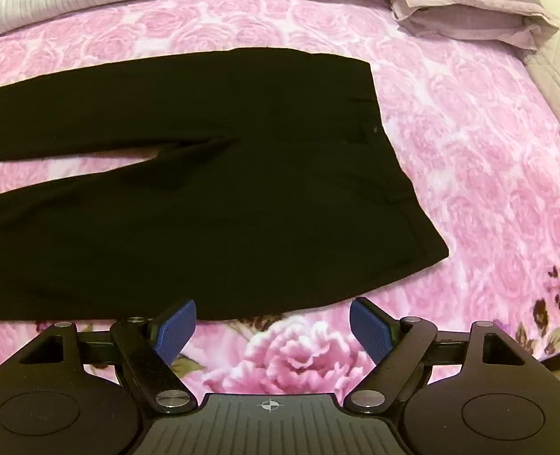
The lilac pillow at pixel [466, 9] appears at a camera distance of 56.7 centimetres.
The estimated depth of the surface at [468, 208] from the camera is 49.6 centimetres.
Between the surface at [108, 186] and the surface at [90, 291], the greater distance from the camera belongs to the surface at [108, 186].
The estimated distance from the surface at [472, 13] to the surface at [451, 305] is 69.0 centimetres.
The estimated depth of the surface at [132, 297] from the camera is 38.5 centimetres.
